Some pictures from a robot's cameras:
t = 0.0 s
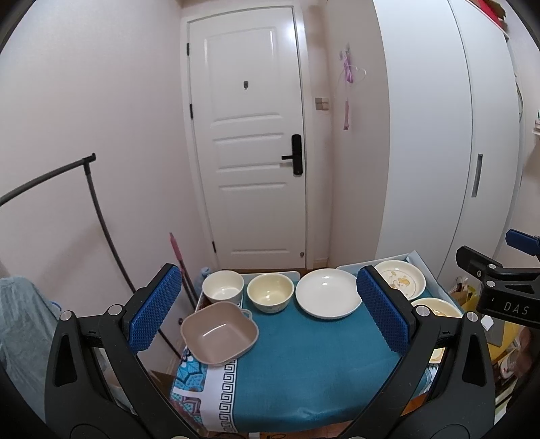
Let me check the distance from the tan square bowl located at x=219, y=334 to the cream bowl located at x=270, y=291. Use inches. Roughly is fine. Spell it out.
Seven inches.
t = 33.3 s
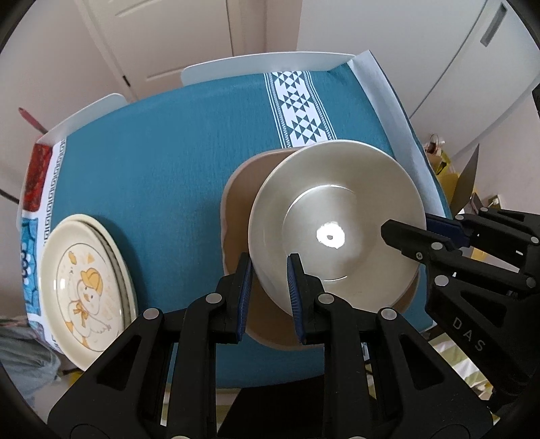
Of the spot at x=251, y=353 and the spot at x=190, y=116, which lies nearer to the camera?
The spot at x=251, y=353.
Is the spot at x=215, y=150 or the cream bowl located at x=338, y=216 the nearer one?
The cream bowl located at x=338, y=216.
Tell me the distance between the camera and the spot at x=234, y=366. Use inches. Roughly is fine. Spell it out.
Five inches.
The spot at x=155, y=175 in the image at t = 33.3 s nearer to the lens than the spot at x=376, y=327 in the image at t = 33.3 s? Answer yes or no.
No.
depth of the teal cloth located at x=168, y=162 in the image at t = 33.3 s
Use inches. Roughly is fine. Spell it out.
Seven inches.
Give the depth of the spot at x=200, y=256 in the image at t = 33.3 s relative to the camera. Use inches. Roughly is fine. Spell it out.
Six inches.
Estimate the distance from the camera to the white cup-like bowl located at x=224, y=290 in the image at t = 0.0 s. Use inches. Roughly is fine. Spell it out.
Twenty-one inches.
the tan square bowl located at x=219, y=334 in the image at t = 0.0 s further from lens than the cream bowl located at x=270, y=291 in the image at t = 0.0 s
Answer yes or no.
No.
